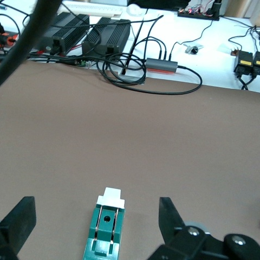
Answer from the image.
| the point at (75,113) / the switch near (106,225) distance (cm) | 28.9 |
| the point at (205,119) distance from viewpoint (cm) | 50.2 |
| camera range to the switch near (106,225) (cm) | 26.6 |
